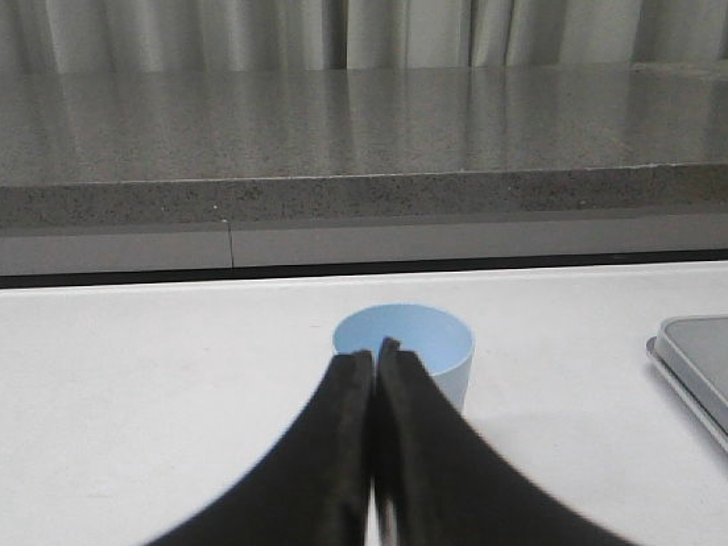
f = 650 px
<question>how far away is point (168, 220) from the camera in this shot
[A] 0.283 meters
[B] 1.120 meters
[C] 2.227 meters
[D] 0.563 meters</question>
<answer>D</answer>
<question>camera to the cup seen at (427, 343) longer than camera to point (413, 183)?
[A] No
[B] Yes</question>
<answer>A</answer>
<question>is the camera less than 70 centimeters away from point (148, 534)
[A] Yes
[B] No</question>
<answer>A</answer>
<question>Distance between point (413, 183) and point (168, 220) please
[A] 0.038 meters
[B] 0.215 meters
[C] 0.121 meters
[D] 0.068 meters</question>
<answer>B</answer>
